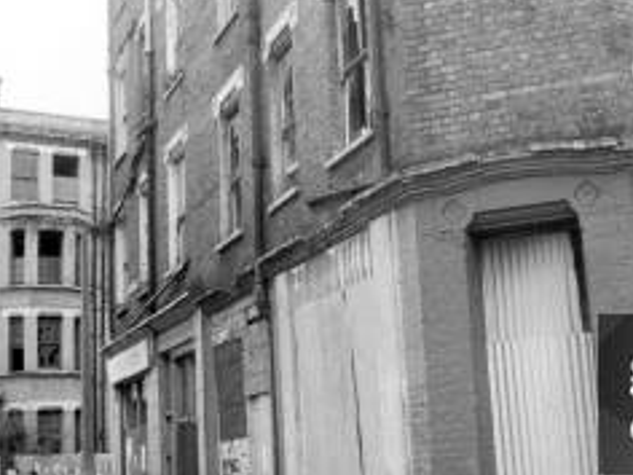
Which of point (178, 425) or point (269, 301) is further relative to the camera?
point (178, 425)

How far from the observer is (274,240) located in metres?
14.8

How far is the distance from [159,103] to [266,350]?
333 inches

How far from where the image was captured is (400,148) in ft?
36.6

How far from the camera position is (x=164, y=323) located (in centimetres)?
1978

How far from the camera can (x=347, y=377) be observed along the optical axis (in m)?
12.2

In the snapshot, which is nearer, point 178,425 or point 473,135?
point 473,135

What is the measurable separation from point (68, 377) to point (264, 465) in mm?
31989

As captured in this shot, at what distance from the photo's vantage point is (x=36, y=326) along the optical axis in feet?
151

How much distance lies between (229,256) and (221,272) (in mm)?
465

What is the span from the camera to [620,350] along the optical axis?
32.0 feet

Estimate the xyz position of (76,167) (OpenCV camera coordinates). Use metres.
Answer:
(-9.76, -2.89, 48.05)

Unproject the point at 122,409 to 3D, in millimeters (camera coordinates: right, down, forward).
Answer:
(-3951, 3528, 24048)

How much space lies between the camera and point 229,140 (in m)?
17.6

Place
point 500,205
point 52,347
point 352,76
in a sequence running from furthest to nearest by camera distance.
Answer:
point 52,347 → point 352,76 → point 500,205

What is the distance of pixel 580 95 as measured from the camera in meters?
10.3

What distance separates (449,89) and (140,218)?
12960 millimetres

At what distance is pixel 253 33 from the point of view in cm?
1581

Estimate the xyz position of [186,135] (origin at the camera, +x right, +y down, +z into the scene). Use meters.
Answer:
(-2.17, -1.73, 19.59)

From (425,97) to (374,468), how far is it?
3.77 meters

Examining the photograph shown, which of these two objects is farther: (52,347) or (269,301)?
(52,347)

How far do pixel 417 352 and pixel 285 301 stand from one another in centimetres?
369

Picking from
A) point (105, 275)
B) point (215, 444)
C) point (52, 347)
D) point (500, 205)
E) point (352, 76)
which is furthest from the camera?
point (52, 347)
